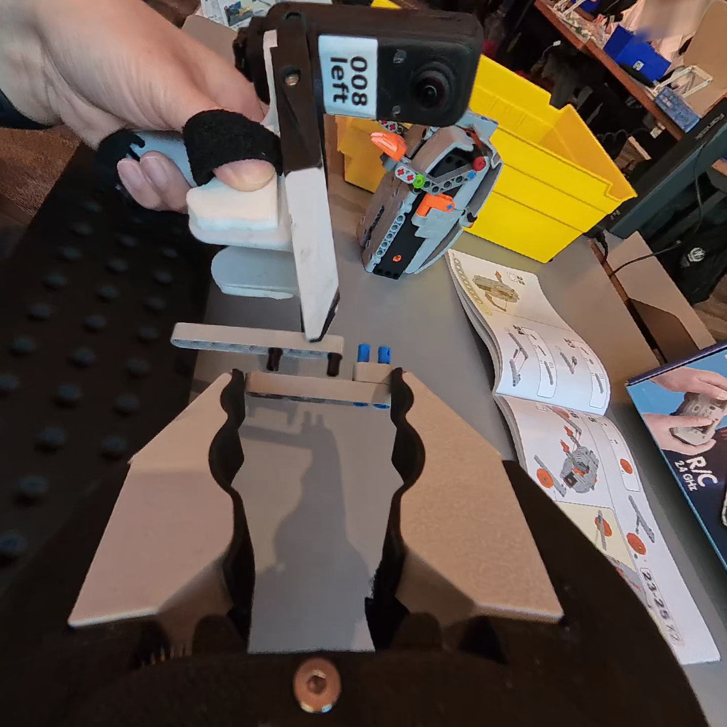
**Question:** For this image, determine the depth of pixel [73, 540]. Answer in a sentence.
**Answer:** The z-distance from the camera to pixel [73, 540] is 6.5 centimetres.

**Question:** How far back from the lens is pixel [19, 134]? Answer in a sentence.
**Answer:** The range from the camera to pixel [19, 134] is 125.5 centimetres.

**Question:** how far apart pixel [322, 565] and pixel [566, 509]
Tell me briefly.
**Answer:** Straight-line distance, pixel [322, 565] to pixel [566, 509]: 18.6 centimetres.

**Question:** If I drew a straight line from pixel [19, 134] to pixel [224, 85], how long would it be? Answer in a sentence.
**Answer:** distance from pixel [19, 134] to pixel [224, 85] is roughly 159.3 centimetres

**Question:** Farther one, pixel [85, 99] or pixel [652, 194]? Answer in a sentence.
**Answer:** Ranking pixel [85, 99] and pixel [652, 194] by depth, the farther comes out as pixel [652, 194].

